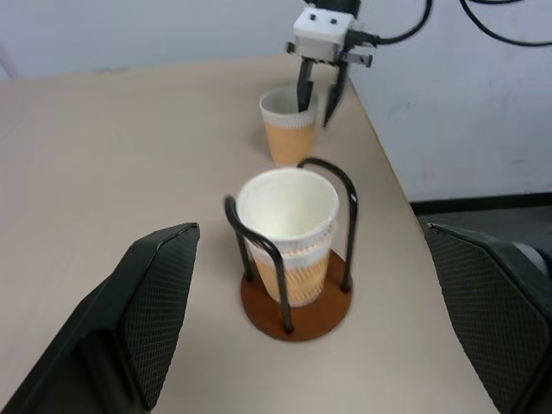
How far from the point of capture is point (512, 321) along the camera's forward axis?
0.214 ft

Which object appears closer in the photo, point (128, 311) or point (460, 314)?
point (128, 311)

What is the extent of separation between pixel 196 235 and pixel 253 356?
0.215 metres

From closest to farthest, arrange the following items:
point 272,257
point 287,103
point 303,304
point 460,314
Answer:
point 460,314 → point 272,257 → point 303,304 → point 287,103

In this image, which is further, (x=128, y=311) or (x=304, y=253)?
(x=304, y=253)

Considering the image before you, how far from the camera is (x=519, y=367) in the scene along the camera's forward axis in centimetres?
6.4

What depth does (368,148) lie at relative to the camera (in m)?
0.455

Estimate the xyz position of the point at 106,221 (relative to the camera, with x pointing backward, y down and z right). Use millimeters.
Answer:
(-404, 15, -203)

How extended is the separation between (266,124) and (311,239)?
220 mm

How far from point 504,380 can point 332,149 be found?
1.343 ft

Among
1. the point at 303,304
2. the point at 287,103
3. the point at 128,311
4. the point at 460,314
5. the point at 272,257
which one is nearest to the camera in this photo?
the point at 128,311

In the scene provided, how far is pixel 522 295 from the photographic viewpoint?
0.063m

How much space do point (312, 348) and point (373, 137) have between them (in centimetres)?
30.2

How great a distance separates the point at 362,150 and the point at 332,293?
0.732 feet

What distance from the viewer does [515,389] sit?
0.065 meters

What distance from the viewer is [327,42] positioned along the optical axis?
322mm

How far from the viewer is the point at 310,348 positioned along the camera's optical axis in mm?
285

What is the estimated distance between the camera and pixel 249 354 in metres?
0.284

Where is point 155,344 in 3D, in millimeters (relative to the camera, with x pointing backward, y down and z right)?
(-71, 29, -25)

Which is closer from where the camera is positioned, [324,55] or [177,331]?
[177,331]

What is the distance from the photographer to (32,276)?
14.13 inches

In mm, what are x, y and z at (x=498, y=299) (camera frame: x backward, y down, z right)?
(-69, 19, 46)
